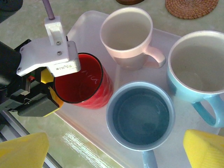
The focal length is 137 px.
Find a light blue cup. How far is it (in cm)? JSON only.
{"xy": [197, 66], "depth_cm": 22.9}
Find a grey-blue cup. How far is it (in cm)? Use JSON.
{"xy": [139, 117], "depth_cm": 25.3}
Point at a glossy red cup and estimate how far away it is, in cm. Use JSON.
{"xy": [78, 86], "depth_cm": 28.6}
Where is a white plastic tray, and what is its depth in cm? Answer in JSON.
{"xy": [88, 19], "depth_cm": 36.9}
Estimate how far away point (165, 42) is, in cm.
29.1
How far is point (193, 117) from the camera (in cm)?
23.4
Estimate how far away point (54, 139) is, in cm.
29.2
